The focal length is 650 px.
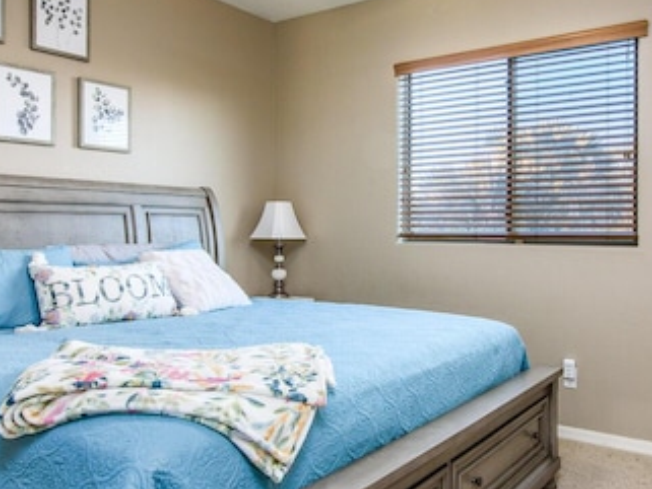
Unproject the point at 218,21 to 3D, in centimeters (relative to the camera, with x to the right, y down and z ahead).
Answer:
(-68, -145, 439)

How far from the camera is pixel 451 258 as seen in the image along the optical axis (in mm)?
3872

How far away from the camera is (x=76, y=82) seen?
3656mm

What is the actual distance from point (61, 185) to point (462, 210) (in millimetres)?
2190

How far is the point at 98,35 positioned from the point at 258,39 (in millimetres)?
1241

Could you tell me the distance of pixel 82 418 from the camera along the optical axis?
4.65 feet

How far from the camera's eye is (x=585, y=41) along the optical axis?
11.0 ft

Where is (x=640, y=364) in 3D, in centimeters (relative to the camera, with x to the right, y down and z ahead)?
(163, 62, 315)

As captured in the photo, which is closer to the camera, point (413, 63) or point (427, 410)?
point (427, 410)

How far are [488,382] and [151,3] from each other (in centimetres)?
299

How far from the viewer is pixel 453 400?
85.4 inches

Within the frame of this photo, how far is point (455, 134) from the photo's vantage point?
3.91 meters

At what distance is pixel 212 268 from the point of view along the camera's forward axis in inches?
136

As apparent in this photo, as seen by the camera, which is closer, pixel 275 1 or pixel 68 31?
pixel 68 31

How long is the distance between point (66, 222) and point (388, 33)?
2223 mm

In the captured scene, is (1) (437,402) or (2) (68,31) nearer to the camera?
(1) (437,402)

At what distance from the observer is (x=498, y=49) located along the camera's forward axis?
3677 millimetres

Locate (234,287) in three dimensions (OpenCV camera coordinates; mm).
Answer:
(-465, 228, 3464)

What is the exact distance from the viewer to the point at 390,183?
163 inches

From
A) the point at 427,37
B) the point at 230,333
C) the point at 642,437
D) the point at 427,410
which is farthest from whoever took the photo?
the point at 427,37

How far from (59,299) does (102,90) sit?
1.47 m

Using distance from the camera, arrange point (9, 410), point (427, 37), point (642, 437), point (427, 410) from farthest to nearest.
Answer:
point (427, 37)
point (642, 437)
point (427, 410)
point (9, 410)

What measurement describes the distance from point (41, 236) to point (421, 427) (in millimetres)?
2243
